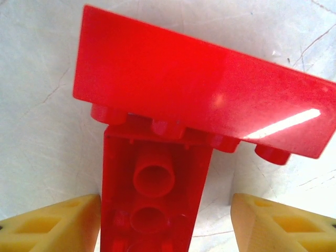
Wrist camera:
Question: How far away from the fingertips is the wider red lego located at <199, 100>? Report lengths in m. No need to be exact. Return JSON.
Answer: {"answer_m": 0.06}

